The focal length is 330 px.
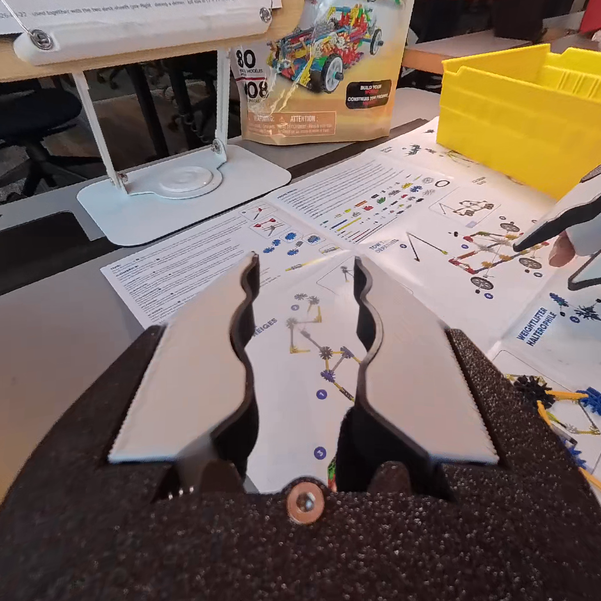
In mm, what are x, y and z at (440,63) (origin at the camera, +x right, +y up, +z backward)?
(276, 468, -627)

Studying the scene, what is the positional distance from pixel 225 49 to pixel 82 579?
0.400m

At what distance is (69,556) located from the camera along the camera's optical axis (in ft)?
0.169

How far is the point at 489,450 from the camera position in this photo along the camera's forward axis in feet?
0.208

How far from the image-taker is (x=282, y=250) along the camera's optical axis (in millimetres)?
318

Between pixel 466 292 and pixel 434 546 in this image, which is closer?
pixel 434 546

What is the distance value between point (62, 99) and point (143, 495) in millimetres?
2091

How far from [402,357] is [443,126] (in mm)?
493

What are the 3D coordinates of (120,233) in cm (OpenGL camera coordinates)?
(-18.4, 7.0, -34.5)

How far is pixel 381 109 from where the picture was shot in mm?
477

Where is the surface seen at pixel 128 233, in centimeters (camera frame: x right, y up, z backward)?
(-17.6, 7.0, -34.5)

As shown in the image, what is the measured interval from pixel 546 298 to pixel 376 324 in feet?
0.799

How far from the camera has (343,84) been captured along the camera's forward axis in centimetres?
44.3

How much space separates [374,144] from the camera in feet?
1.608

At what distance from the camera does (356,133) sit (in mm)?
489

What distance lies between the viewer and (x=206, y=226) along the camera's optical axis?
35.4 cm

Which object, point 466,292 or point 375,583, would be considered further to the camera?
point 466,292

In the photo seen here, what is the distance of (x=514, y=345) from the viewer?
233 millimetres

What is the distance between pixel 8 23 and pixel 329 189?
0.295 m

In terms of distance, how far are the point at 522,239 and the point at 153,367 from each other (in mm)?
251
